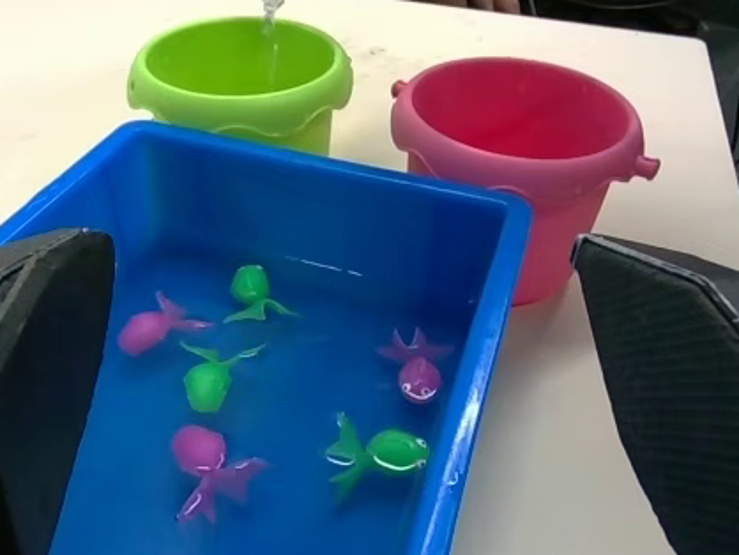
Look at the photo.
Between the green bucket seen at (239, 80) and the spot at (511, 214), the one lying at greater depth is the green bucket seen at (239, 80).
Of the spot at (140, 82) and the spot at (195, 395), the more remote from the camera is the spot at (140, 82).
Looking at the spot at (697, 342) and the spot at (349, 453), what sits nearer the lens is the spot at (697, 342).
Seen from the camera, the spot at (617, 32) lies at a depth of 66.2 cm.
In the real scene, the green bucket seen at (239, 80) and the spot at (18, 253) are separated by 35.8 cm, point to point.
